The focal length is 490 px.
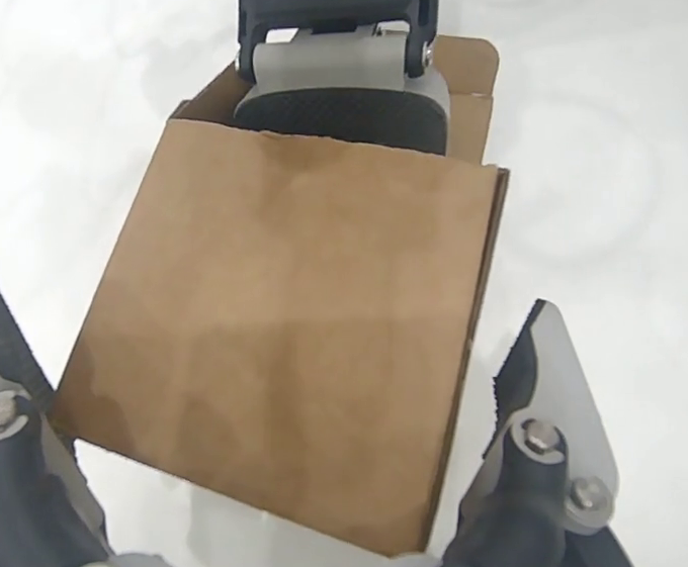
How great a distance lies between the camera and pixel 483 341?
175 millimetres

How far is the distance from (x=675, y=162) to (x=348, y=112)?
5.48 inches

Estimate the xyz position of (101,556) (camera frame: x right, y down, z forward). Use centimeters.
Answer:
(-3.3, 3.8, 6.2)

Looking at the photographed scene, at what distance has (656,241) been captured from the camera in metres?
0.182

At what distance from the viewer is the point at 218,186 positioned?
113 millimetres

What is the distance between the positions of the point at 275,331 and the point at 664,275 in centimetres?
14.6

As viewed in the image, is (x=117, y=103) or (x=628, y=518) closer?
(x=628, y=518)

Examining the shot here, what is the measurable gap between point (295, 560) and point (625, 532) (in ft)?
0.332

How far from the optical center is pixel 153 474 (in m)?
0.169

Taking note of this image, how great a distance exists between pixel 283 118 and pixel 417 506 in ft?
0.321

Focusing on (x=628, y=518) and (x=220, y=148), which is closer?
(x=220, y=148)

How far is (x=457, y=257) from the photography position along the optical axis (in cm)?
10.8

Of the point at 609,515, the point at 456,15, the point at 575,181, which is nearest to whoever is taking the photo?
the point at 609,515

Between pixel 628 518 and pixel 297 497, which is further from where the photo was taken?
pixel 628 518

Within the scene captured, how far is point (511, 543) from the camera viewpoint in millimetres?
70

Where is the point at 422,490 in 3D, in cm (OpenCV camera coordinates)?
(1.5, 4.0, 9.6)

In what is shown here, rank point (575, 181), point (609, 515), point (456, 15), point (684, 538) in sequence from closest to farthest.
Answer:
1. point (609, 515)
2. point (684, 538)
3. point (575, 181)
4. point (456, 15)

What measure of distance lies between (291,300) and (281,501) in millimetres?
40

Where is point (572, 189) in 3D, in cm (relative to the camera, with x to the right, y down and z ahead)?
(8.5, -3.5, 19.1)

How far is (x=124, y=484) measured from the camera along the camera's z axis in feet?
0.552

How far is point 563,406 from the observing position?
0.095 meters

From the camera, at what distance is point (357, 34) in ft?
0.393

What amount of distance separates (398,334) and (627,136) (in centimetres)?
15.0
